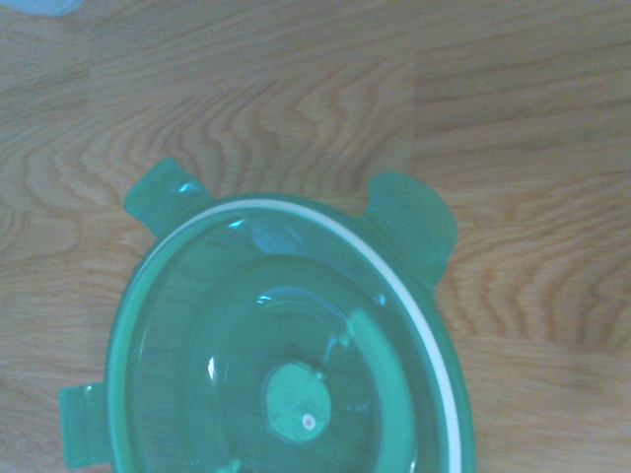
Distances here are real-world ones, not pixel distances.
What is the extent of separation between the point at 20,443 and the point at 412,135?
291 millimetres

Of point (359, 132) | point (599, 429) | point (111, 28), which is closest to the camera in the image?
point (599, 429)

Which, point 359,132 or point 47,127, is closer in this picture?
point 359,132

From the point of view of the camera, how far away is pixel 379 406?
0.20m

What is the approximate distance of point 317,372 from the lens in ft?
0.72

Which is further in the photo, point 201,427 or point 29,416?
point 29,416

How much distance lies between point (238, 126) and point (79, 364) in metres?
0.16

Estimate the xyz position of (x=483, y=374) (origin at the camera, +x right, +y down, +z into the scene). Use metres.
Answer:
(0.055, 0.047, 0.197)

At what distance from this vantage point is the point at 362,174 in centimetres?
22.8

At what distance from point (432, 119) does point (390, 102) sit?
0.02 m

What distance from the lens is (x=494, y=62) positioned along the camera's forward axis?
7.96 inches

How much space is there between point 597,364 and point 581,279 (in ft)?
0.08

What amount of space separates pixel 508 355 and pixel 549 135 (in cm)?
7.1

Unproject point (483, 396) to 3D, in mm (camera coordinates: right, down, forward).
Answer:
(54, 54, 197)

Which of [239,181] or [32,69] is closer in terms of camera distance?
[239,181]

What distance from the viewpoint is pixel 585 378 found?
180mm

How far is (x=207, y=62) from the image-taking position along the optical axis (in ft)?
0.91

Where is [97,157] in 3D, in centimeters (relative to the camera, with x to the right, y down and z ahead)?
(-11.7, -3.9, 31.9)

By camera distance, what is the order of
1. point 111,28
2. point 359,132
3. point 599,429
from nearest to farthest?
point 599,429 < point 359,132 < point 111,28

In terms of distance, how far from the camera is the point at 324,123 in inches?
9.43

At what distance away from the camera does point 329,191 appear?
23.6 cm

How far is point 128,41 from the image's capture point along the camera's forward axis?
1.016 feet

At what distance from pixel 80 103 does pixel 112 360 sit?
0.493 ft
